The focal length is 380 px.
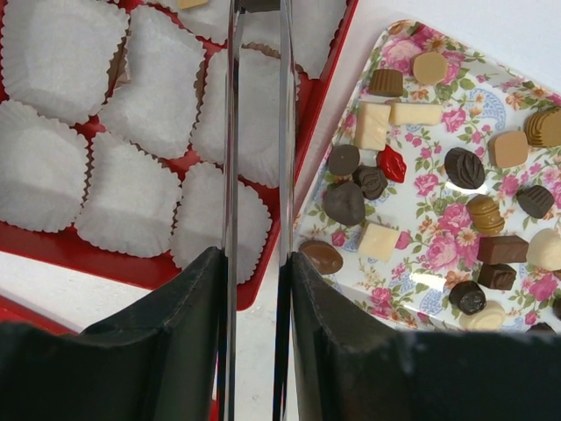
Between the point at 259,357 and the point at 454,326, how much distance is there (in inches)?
7.02

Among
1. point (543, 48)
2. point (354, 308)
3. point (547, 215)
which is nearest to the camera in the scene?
point (354, 308)

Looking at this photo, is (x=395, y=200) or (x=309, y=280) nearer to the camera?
(x=309, y=280)

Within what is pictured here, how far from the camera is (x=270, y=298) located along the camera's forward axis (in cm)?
32.3

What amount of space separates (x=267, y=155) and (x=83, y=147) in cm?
12.9

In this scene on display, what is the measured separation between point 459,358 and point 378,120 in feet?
0.865

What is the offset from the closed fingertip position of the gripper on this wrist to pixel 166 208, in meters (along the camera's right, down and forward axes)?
(-0.078, -0.020, 0.139)

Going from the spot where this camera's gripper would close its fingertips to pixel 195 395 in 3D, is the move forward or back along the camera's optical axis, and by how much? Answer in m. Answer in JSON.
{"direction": "back", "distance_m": 0.063}

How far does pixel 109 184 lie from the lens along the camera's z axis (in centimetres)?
27.9

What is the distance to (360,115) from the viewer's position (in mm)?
282

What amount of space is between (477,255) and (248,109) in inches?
9.01

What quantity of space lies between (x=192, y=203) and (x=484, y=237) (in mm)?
244

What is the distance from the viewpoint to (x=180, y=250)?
293mm

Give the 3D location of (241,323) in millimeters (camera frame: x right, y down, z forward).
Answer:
(-34, 97, 325)

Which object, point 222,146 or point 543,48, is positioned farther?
point 543,48

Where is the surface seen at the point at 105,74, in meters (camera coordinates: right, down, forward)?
(-0.119, -0.092, 0.254)

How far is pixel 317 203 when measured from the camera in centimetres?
30.1

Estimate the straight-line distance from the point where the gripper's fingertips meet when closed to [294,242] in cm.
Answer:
16.0

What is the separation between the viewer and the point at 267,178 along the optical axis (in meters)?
0.285

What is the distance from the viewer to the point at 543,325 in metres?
0.353

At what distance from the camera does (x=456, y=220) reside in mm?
319

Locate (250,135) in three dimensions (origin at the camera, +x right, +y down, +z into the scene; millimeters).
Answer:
(-22, -55, 280)

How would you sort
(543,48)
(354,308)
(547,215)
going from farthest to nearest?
(547,215) → (543,48) → (354,308)

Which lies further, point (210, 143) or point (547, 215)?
point (547, 215)

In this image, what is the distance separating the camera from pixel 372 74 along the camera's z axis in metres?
0.282

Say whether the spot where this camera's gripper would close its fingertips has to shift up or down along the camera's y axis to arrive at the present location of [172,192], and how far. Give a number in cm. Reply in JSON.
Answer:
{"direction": "up", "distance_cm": 3.2}

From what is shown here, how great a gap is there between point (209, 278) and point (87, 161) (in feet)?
0.622
